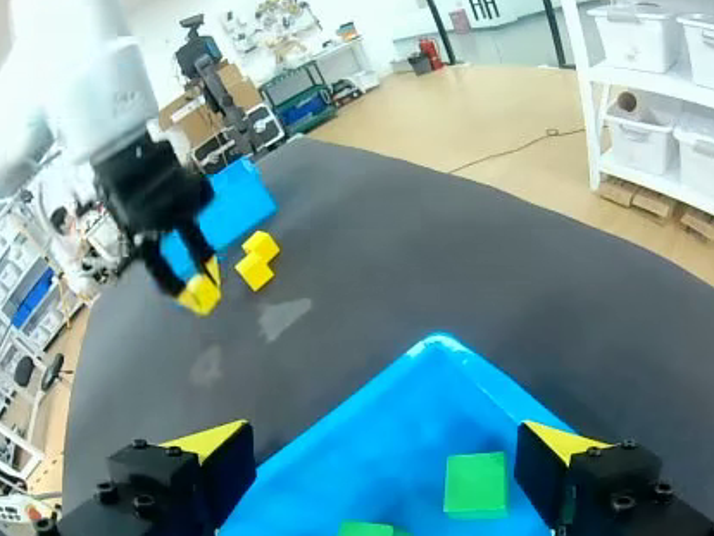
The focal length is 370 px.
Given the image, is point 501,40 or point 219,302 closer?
point 219,302

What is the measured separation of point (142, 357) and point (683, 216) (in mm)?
1592

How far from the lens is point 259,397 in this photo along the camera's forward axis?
11.64 inches

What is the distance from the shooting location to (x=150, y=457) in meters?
0.067

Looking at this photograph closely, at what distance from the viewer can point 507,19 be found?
2.737 m

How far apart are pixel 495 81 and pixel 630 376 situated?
3.241 metres

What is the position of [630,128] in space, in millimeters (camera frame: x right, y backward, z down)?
(959, -975, -540)

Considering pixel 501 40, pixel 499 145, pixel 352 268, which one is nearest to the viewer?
pixel 352 268

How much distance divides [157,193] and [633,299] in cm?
37.1

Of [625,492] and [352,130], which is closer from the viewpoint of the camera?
[625,492]

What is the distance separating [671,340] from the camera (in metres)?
0.165

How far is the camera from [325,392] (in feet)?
0.883

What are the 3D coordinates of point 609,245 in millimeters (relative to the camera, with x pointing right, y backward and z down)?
(201, -243, -23)

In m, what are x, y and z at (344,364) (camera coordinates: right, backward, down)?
(-0.011, -0.281, 0.076)

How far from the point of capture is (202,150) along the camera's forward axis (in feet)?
10.876

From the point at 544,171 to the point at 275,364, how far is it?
163.8 cm

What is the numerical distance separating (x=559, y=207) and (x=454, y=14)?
313.8cm

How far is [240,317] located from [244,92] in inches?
138.41

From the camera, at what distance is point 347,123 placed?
10.952 feet

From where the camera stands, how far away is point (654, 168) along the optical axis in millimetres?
978

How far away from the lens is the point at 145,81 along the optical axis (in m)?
0.239

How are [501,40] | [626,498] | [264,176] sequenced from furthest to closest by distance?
[501,40] > [264,176] > [626,498]

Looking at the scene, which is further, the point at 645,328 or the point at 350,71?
the point at 350,71
